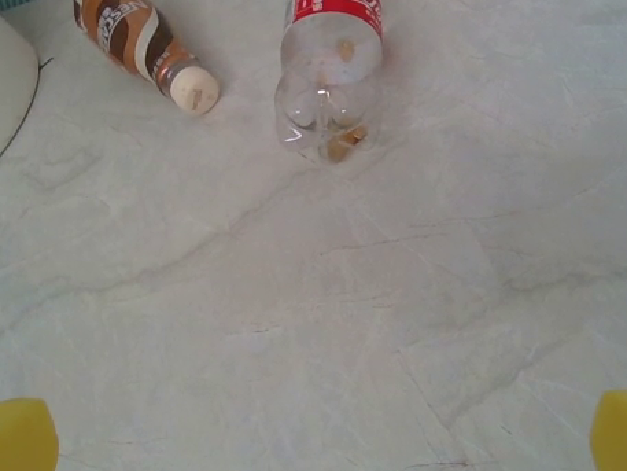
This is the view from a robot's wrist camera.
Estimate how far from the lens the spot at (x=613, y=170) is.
Approximately 0.259 m.
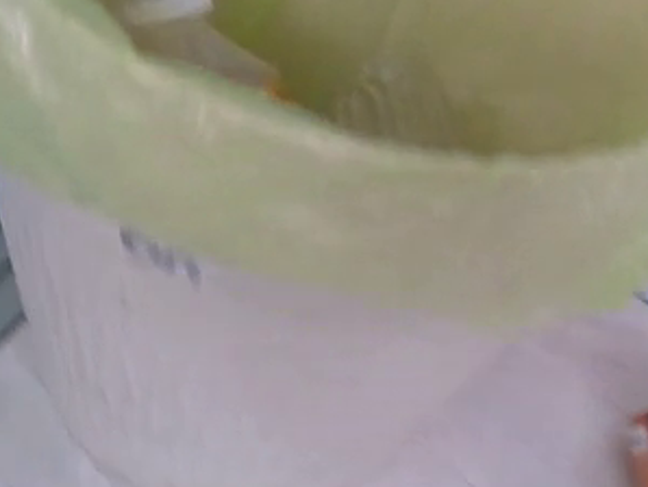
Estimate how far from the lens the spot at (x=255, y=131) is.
Approximately 0.173 m.
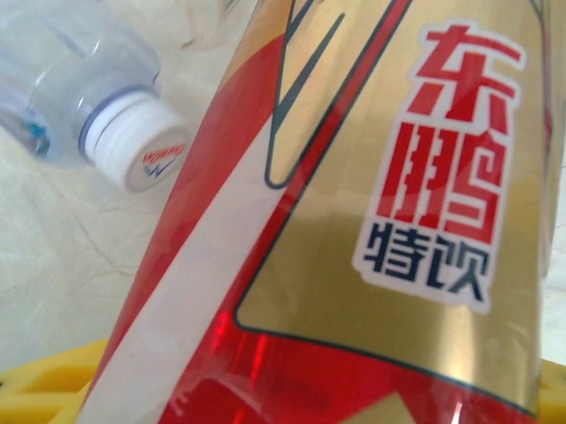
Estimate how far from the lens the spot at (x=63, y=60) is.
Approximately 0.109 m.
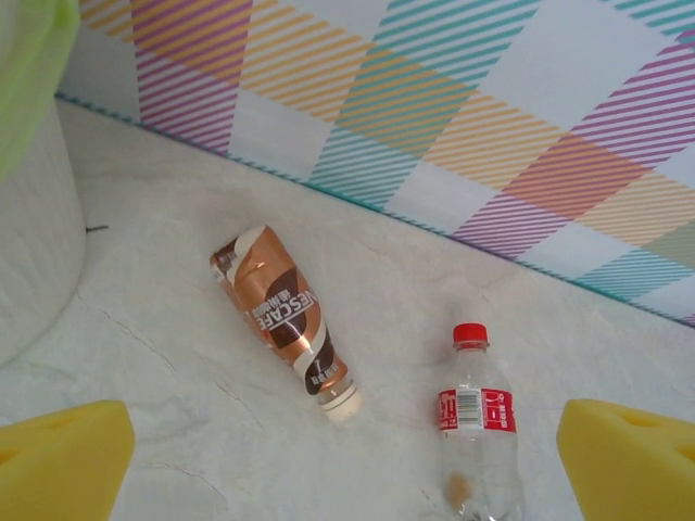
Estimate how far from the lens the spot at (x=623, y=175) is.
Approximately 0.372 m.
